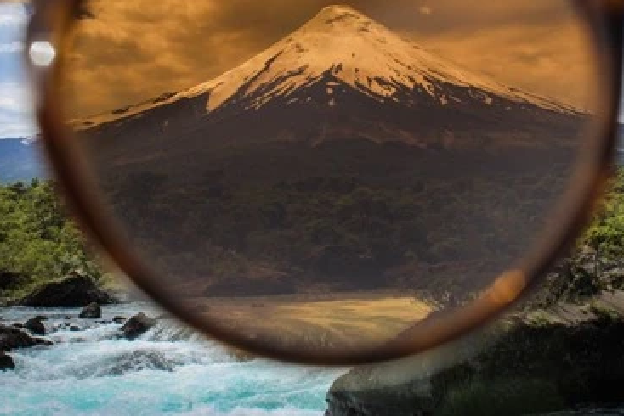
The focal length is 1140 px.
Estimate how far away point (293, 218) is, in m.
0.114
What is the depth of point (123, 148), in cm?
10.9
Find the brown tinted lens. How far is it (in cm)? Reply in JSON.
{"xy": [329, 111], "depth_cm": 11.8}
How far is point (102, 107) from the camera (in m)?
0.108
